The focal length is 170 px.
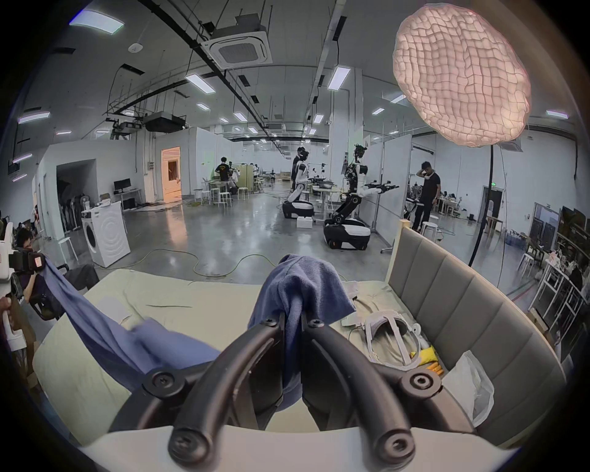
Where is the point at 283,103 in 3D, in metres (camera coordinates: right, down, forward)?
(-0.468, -5.268, 5.589)

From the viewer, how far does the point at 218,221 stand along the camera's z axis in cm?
364.1

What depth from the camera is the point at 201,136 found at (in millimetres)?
5424

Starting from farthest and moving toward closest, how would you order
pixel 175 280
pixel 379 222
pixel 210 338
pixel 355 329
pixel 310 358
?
1. pixel 379 222
2. pixel 175 280
3. pixel 355 329
4. pixel 210 338
5. pixel 310 358

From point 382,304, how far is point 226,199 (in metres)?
5.252

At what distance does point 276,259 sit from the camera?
2.178 metres

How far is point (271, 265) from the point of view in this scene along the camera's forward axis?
204.1 centimetres

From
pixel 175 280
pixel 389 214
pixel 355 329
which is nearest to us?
pixel 355 329

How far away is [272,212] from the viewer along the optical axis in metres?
4.405

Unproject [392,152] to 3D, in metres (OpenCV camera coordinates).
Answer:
(1.592, -1.367, 2.362)

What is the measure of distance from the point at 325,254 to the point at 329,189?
5.796ft

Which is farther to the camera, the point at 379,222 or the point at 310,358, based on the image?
the point at 379,222

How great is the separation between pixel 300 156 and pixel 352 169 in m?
1.783

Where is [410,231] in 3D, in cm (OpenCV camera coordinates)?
(59.0, -2.3, 77.0)

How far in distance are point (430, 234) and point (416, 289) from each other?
302.2cm

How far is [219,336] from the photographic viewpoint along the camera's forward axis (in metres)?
0.576

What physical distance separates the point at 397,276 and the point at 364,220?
3127 mm

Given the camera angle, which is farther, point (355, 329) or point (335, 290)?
point (355, 329)

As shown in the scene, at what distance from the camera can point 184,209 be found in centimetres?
467.8

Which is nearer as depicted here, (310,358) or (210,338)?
(310,358)

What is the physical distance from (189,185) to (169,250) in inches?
192.57

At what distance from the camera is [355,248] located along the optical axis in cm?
248.2

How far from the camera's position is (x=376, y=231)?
10.458ft
